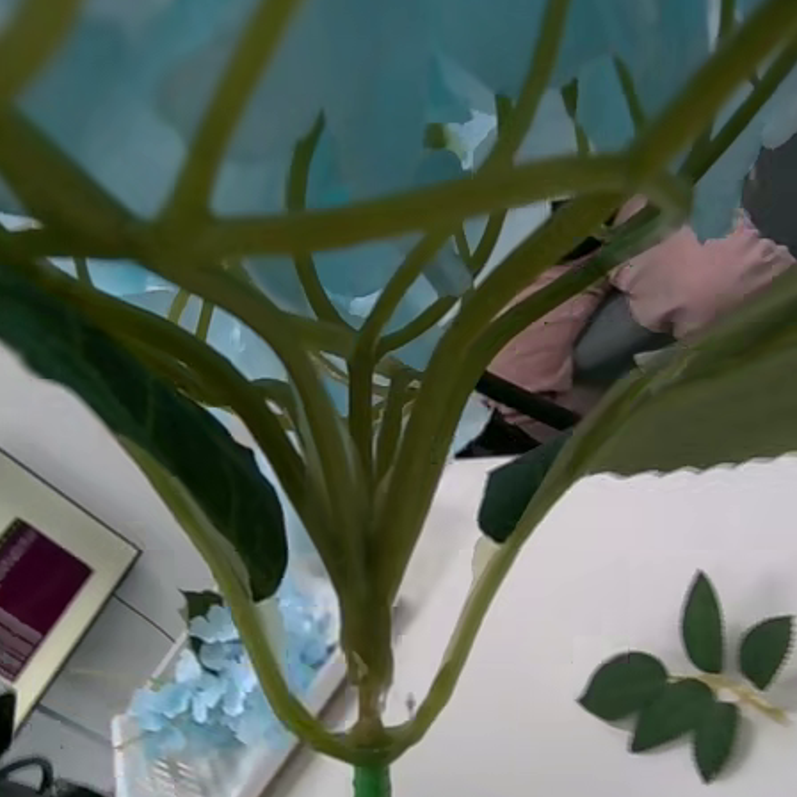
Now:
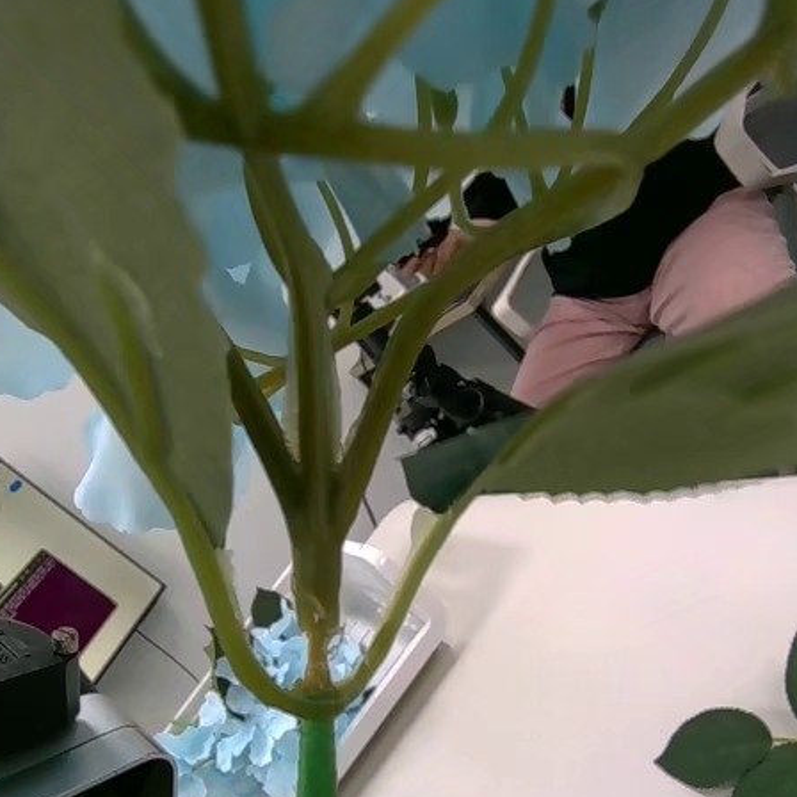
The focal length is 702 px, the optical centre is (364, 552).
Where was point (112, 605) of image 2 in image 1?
[89, 571]
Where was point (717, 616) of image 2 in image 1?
[635, 572]
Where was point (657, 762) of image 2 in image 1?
[578, 700]
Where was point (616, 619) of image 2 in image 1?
[551, 576]
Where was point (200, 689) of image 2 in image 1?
[176, 649]
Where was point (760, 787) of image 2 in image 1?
[657, 717]
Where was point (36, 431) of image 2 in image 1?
[6, 399]
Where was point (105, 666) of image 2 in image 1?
[85, 630]
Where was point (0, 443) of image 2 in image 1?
out of view
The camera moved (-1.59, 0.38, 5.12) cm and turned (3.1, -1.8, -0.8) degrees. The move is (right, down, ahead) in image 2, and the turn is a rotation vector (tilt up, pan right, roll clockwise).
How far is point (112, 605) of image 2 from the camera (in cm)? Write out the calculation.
In image 1: (89, 571)
Lens distortion: small
Corrected for the turn = (89, 571) rotated by (-3.1, 1.8, 0.8) degrees = (113, 605)
Parallax in x = 113 - 112 = 1 px, too small to triangulate
Depth ≈ 215.7 cm
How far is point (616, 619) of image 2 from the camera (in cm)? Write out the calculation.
In image 1: (551, 576)
Lens distortion: small
Corrected for the turn = (551, 576) rotated by (-3.1, 1.8, 0.8) degrees = (575, 617)
Parallax in x = 575 - 616 = -41 px
Pixels from centre = 575 - 364 = 211 px
Depth = (focal length · move right - pixels from centre · move ahead) / parallax = (702 · (-1.59) - 211 · 5.12) / (-41) = (-1116.18 - 1080.32) / (-41) = -2196.5 / (-41) = 53.6 cm
